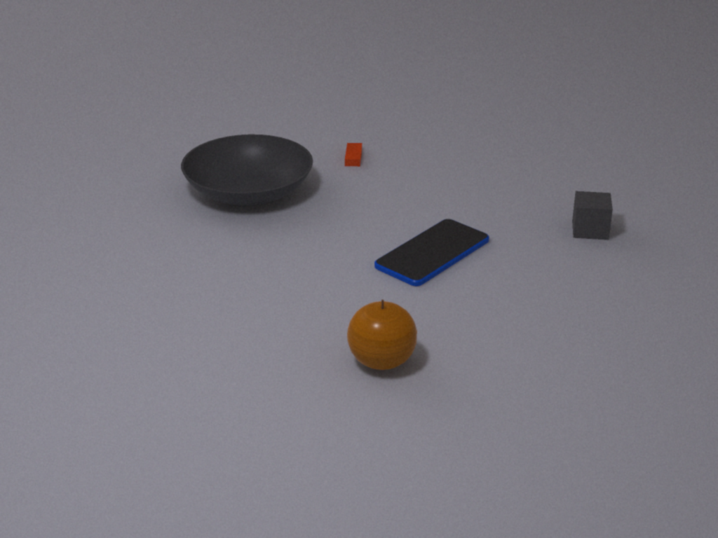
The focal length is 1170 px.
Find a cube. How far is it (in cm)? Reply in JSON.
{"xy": [592, 215], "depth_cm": 139.9}
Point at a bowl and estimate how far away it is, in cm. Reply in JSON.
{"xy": [247, 168], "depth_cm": 156.2}
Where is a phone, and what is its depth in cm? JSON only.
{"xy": [431, 252], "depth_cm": 137.4}
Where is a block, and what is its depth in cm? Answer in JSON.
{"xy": [353, 154], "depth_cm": 158.9}
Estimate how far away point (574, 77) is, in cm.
184.6
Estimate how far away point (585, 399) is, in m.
1.15
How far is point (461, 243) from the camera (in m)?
1.39
